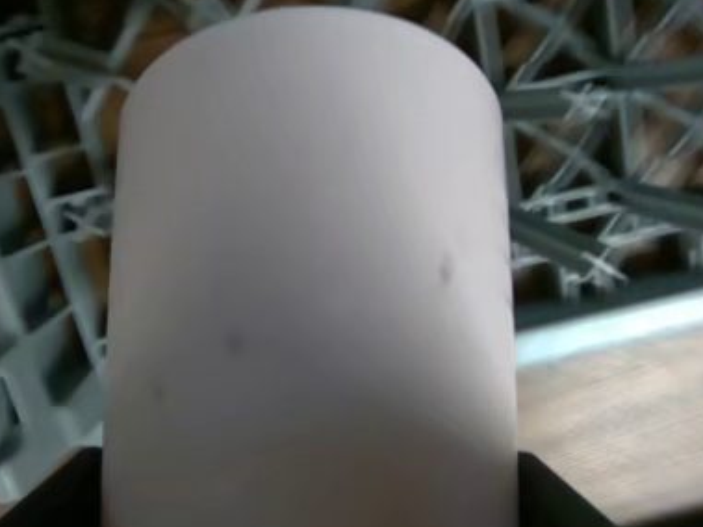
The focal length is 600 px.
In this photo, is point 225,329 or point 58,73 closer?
point 225,329

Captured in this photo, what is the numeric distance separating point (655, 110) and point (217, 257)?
0.256 metres

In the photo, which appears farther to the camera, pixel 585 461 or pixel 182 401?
pixel 585 461

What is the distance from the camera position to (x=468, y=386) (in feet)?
0.249

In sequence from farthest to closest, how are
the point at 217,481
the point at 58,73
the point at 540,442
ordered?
the point at 540,442 > the point at 58,73 > the point at 217,481

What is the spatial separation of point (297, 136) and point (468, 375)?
36 millimetres

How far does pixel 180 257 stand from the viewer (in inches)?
2.89

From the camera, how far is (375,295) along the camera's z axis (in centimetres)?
7.1

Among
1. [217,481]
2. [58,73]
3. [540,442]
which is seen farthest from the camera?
[540,442]

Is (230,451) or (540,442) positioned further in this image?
(540,442)

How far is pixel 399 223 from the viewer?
0.244 ft

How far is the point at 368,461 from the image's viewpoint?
0.067m

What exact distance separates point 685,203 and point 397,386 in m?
0.253

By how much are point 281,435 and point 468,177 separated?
0.043m

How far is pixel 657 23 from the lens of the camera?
25.9 centimetres

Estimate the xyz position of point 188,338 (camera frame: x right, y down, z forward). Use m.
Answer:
(-0.020, 0.009, 0.071)

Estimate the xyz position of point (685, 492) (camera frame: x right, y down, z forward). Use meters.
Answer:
(0.182, 0.126, 0.342)

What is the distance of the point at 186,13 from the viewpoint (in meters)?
0.246

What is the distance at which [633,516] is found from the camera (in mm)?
343

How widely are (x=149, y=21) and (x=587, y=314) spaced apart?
22.9 cm

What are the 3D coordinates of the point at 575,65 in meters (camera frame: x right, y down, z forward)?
(0.095, -0.084, 0.263)

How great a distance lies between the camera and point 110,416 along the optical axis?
0.263 feet

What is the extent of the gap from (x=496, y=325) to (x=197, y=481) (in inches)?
1.71
